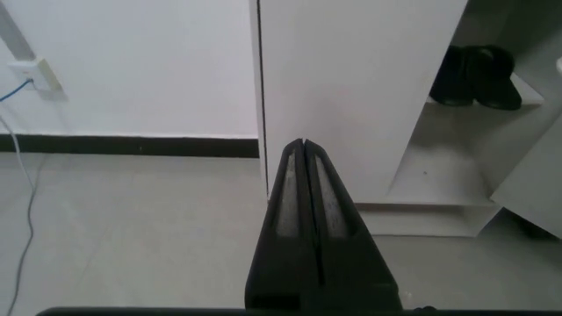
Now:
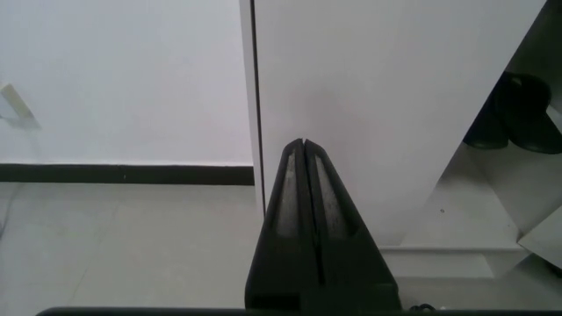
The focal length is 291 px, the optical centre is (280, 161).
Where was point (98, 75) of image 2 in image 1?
[123, 51]
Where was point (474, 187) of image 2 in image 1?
[455, 153]
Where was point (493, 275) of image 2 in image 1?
[469, 232]
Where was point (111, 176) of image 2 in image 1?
[128, 148]
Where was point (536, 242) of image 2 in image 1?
[504, 195]
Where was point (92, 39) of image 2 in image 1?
[119, 17]
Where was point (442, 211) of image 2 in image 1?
[424, 172]
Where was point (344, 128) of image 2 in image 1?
[333, 78]
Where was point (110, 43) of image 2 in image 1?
[134, 21]
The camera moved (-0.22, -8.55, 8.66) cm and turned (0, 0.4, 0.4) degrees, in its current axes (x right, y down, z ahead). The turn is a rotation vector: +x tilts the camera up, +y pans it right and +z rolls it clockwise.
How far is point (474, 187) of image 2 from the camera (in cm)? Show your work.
In image 1: (455, 153)
Lens distortion: small
With the camera's turn undone = (455, 153) rotated by (0, -0.4, -0.4) degrees = (452, 152)
Parallax in y = 152 − 187 = -35 px
Pixels from centre = 152 − 161 = -9 px
Depth = (focal length × move down − pixels from centre × move ahead) / parallax = (291 × (-8.55) − (-9) × 8.66) / (-35) = (-2488.05 − (-77.94)) / (-35) = -2410.11 / (-35) = 68.9 cm
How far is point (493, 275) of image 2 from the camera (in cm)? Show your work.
In image 1: (469, 232)
Lens distortion: small
With the camera's turn undone = (469, 232) rotated by (0, -0.4, -0.4) degrees = (467, 230)
Parallax in y = 230 − 275 = -45 px
Pixels from centre = 230 − 161 = 69 px
Depth = (focal length × move down − pixels from centre × move ahead) / parallax = (291 × (-8.55) − 69 × 8.66) / (-45) = (-2488.05 − 597.54) / (-45) = -3085.59 / (-45) = 68.6 cm
